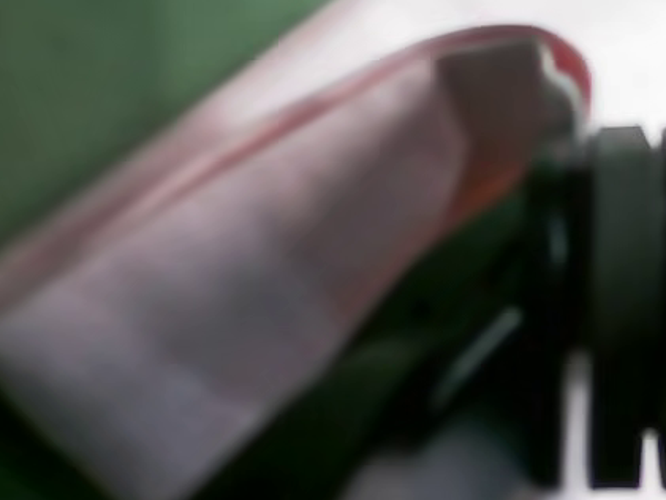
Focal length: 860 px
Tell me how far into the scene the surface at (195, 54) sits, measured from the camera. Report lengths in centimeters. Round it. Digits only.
17
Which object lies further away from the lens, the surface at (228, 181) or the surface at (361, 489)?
surface at (228, 181)
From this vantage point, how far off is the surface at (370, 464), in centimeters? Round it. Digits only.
7
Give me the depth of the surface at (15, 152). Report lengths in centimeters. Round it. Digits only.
17
